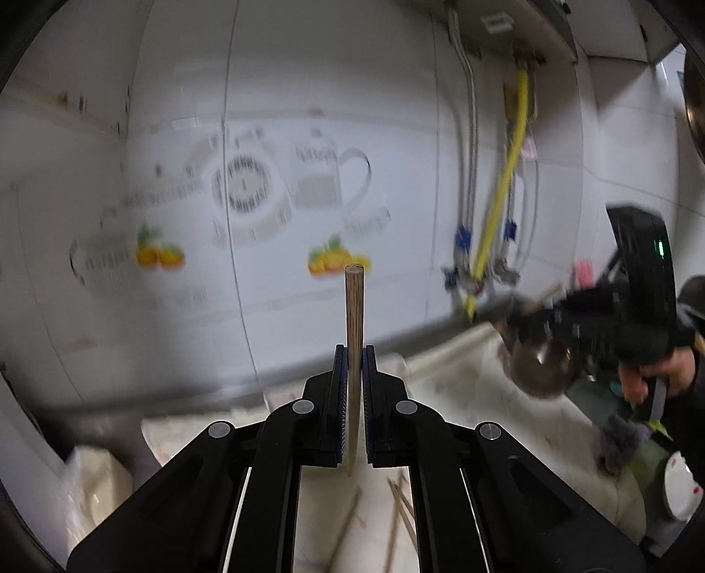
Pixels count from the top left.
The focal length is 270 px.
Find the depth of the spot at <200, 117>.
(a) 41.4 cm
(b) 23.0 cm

(b) 23.0 cm

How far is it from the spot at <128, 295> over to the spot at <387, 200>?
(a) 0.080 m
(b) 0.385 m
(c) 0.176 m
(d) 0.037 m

(b) 0.385 m

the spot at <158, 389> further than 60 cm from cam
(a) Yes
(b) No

(b) No

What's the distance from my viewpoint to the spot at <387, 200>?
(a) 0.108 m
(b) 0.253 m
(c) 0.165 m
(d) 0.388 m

(d) 0.388 m

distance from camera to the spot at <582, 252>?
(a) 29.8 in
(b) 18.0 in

(b) 18.0 in

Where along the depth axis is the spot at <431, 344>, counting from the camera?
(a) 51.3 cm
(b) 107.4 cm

(a) 51.3 cm

